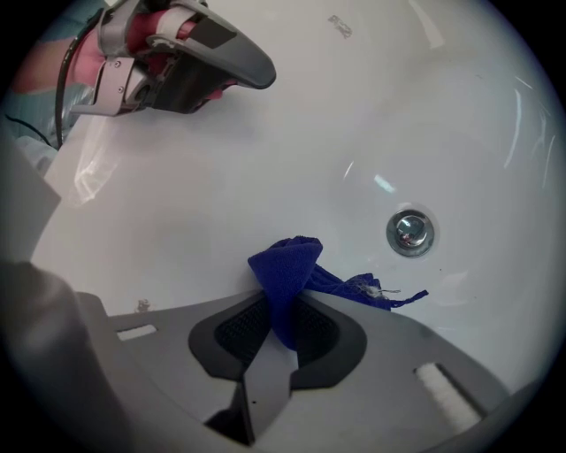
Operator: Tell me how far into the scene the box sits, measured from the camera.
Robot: I can't see the box here.
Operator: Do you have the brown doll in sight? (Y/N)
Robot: N
Operator: Find a blue cloth and give the pixel.
Robot: column 287, row 264
